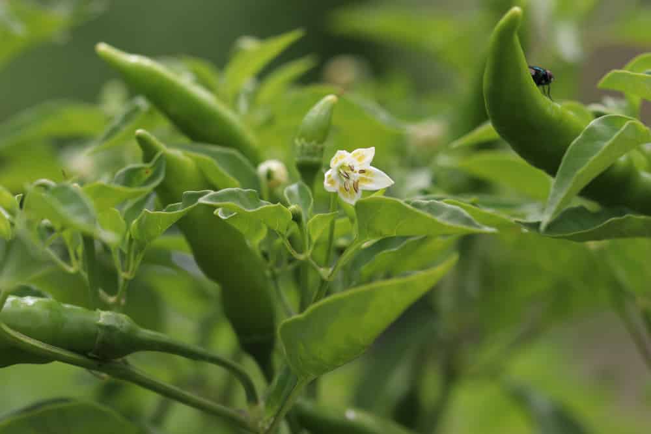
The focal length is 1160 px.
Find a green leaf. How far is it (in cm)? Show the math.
Pixel: (350, 321)
Edges: (286, 358), (456, 260)
Size in the image = sqrt((456 - 286)^2 + (358 - 260)^2) = 196 px
Actual size ≈ 5.3 cm
Distance from the camera = focal length * actual size / size in the image = 1160 * 5.3 / 196 = 31.4 cm
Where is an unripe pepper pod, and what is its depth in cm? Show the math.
Pixel: (182, 101)
Edges: (97, 44), (259, 155)
Size in the image = sqrt((259 - 97)^2 + (155 - 44)^2) = 196 px
Actual size ≈ 6.6 cm
Distance from the camera = focal length * actual size / size in the image = 1160 * 6.6 / 196 = 39.1 cm
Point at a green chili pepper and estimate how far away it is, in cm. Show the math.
Pixel: (220, 254)
Edges: (146, 131), (271, 375)
Size in the image = sqrt((271 - 146)^2 + (375 - 131)^2) = 274 px
Actual size ≈ 8.5 cm
Distance from the camera = focal length * actual size / size in the image = 1160 * 8.5 / 274 = 36.0 cm
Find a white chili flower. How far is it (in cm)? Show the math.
Pixel: (354, 174)
Edges: (325, 177), (386, 174)
Size in the image = sqrt((386 - 325)^2 + (177 - 174)^2) = 61 px
Actual size ≈ 1.7 cm
Distance from the camera = focal length * actual size / size in the image = 1160 * 1.7 / 61 = 32.3 cm
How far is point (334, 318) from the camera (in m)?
0.31
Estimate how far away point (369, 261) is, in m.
0.35
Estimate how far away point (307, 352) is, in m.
0.32
